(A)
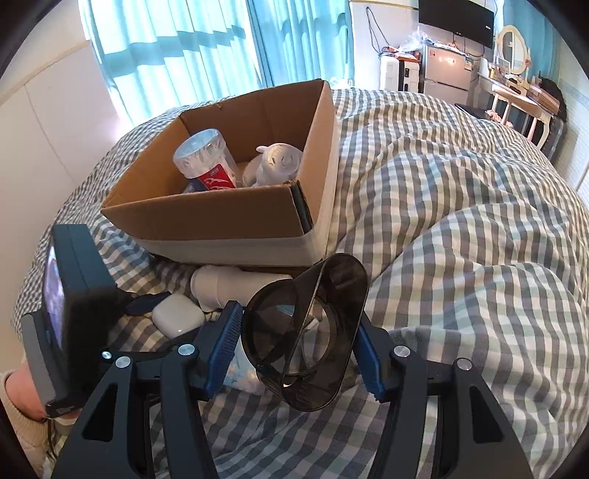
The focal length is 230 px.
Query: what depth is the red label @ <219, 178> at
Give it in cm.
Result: 23.9
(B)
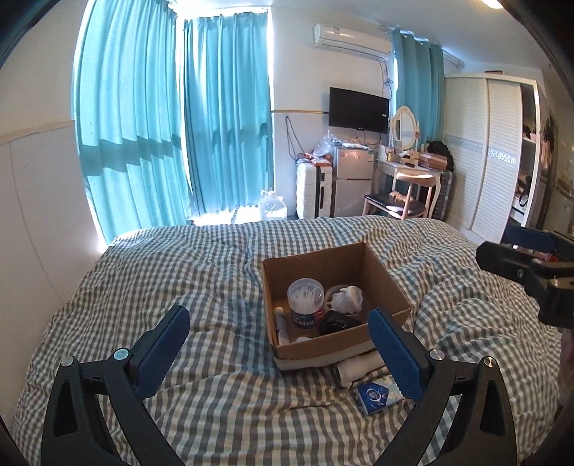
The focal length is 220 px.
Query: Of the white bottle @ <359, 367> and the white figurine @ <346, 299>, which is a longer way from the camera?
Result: white figurine
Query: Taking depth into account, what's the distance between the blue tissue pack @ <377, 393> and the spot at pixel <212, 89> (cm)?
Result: 251.7
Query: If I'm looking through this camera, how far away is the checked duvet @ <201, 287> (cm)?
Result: 44.7
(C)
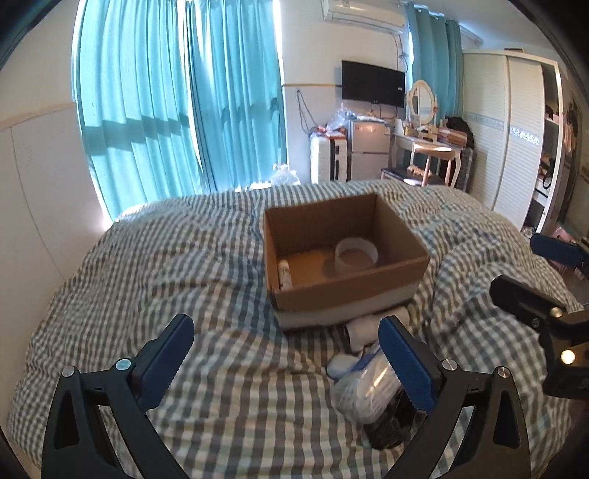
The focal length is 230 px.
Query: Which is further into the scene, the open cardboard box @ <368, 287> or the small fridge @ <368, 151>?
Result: small fridge
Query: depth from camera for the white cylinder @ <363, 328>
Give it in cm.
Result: 29.1
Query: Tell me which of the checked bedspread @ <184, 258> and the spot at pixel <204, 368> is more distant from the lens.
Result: checked bedspread @ <184, 258>
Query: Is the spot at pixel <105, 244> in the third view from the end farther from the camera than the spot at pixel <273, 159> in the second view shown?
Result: nope
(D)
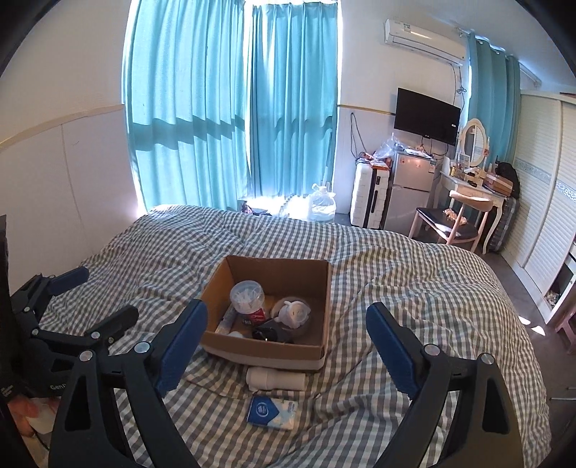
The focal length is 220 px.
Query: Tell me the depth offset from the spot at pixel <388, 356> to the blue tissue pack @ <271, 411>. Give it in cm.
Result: 18.4
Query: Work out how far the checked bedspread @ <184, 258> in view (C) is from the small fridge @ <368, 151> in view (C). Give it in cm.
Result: 197.4
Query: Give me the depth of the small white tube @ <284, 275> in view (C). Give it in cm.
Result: 39.3
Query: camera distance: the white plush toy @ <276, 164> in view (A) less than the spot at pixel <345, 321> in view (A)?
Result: nope
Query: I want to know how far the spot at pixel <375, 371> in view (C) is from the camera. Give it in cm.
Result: 20.8
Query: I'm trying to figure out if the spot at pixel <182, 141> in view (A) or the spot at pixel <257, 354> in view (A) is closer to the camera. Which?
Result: spot at pixel <257, 354> in view (A)
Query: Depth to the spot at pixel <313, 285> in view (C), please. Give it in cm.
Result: 25.2
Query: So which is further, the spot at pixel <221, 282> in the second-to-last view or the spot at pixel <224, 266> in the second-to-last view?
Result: spot at pixel <224, 266> in the second-to-last view
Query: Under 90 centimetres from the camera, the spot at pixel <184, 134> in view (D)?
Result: nope
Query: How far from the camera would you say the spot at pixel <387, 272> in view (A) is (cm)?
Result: 17.3
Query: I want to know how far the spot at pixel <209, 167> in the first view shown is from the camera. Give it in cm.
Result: 22.4
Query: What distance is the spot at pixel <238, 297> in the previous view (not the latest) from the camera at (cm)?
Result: 34.1
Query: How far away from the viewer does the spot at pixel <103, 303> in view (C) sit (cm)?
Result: 36.0
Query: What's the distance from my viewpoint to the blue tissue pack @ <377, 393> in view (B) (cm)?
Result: 26.3
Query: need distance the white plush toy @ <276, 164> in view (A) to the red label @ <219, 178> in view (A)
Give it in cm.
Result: 7.1
